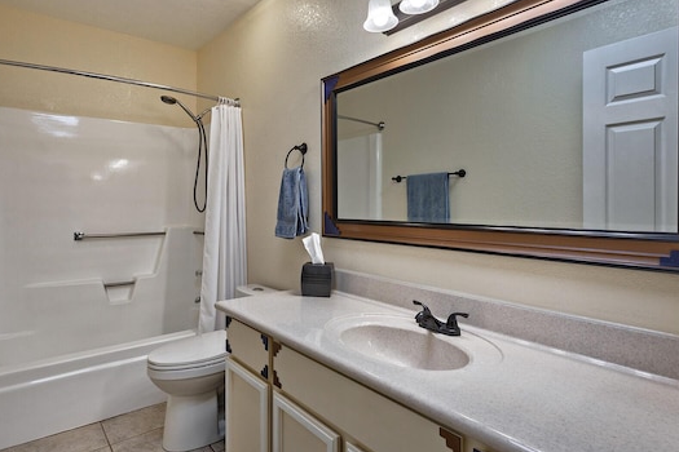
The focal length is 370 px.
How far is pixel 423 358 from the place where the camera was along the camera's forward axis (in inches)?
50.4

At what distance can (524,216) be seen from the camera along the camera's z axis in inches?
47.3

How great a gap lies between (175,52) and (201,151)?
2.96 feet

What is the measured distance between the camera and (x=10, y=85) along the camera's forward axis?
2340 millimetres

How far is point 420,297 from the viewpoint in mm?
1443

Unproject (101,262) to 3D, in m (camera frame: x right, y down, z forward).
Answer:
(-1.73, 0.26, 2.58)

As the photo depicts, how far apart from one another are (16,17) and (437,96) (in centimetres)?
288

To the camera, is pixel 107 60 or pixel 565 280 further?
pixel 107 60

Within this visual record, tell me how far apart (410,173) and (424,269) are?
1.28 ft

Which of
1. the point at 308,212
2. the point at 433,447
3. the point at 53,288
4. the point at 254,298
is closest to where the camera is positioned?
the point at 433,447

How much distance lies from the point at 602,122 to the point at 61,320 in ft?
9.92

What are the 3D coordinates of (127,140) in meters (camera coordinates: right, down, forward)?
(-1.61, -0.65, 2.67)

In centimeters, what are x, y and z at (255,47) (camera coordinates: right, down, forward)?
(-56, -118, 235)

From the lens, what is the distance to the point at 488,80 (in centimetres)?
128

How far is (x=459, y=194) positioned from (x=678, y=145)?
23.1 inches

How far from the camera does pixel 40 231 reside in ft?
7.67

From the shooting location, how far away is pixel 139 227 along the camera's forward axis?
275cm

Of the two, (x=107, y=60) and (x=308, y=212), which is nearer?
(x=308, y=212)

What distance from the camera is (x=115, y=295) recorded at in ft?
8.64

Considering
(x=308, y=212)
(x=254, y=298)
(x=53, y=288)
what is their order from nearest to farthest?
(x=254, y=298)
(x=308, y=212)
(x=53, y=288)

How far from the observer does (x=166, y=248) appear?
280cm

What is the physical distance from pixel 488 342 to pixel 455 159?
64 centimetres

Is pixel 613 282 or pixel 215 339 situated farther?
pixel 215 339
